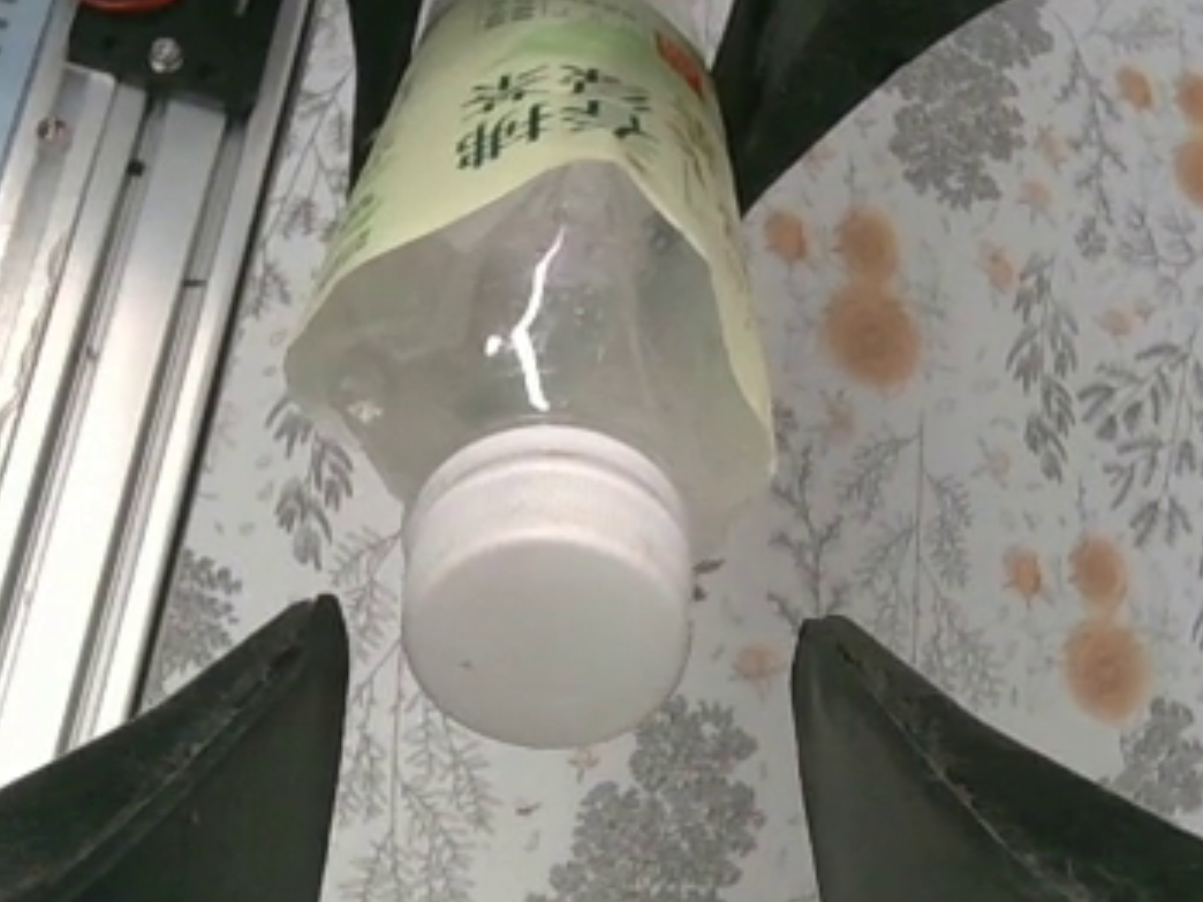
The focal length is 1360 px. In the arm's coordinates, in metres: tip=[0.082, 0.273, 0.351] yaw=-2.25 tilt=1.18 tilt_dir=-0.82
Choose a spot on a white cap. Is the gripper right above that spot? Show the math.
White cap: pixel (551, 551)
Where the gripper would land: (568, 642)
Offset right in the picture ≈ -0.009 m
Offset up in the picture ≈ 0.006 m
Picture right, in the arm's axes = (cos(yaw), sin(yaw)) = (cos(-2.25), sin(-2.25)) = (-0.628, -0.778)
Picture up, in the arm's axes = (-sin(yaw), cos(yaw)) = (0.778, -0.628)
Move = offset right · picture right + offset up · picture up = -0.009 · (-0.628, -0.778) + 0.006 · (0.778, -0.628) = (0.010, 0.003) m
New position = tip + move = (0.082, 0.273) + (0.010, 0.003) = (0.092, 0.276) m
Length of the move = √(0.010² + 0.003²) = 0.010 m
Lined up (within 0.02 m)? 0.010 < 0.02, so yes
